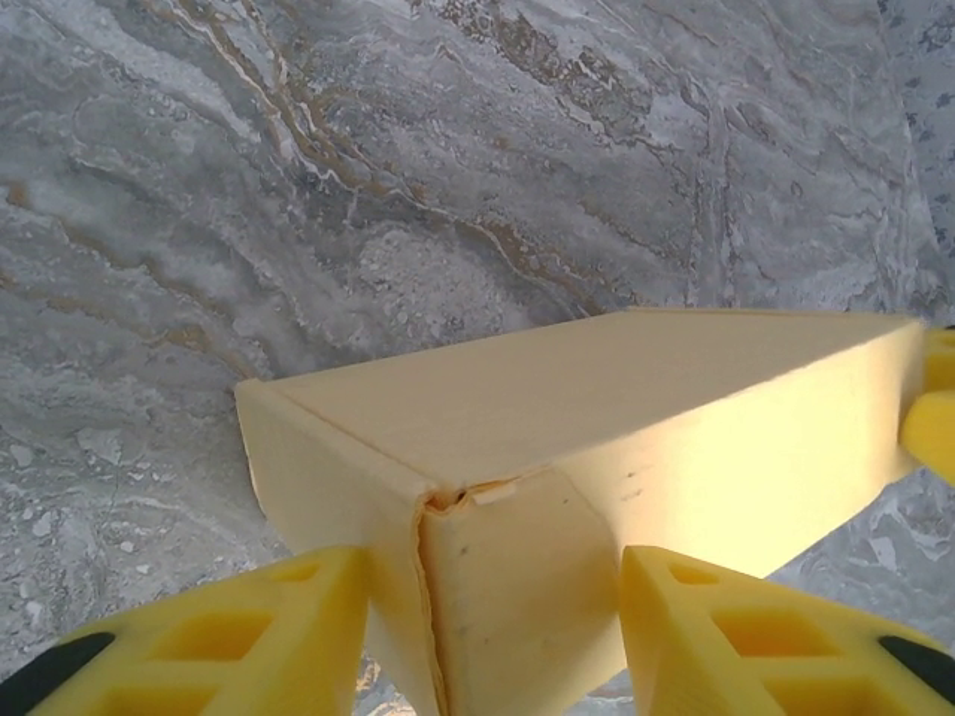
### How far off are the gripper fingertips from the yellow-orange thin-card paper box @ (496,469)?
Around 2.3cm to the yellow-orange thin-card paper box @ (496,469).

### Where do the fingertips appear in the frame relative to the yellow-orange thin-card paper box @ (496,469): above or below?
The fingertips appear below the yellow-orange thin-card paper box @ (496,469) in the frame.

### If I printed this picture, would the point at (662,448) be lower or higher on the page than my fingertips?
In the picture, the point at (662,448) appears higher than the fingertips.

